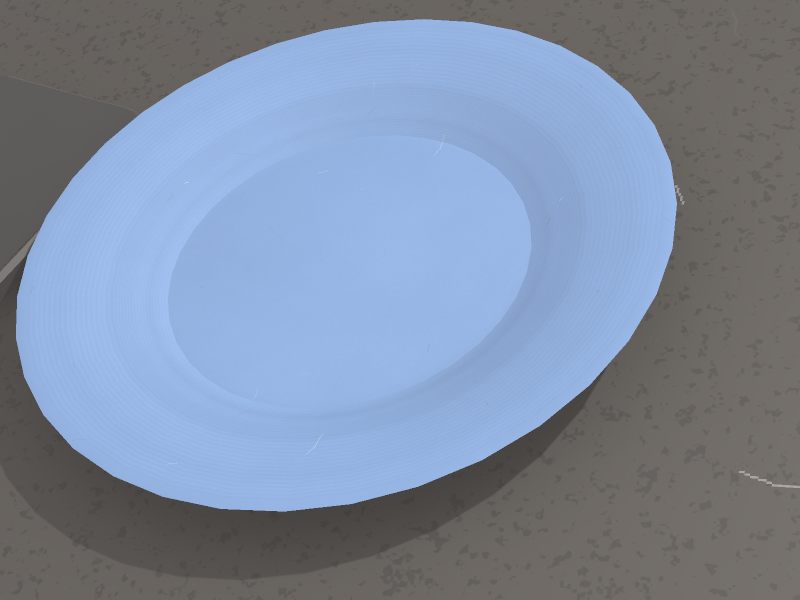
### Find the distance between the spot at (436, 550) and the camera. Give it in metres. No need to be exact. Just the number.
0.34

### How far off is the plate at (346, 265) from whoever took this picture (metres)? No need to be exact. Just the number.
0.40

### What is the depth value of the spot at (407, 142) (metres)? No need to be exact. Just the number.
0.43

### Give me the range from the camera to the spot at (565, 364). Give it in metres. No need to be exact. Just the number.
0.35

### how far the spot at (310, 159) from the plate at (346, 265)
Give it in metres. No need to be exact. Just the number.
0.05

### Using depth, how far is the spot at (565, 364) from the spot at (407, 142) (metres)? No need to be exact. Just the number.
0.11

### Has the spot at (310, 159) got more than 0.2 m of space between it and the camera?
yes

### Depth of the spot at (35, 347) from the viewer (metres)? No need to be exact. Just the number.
0.39

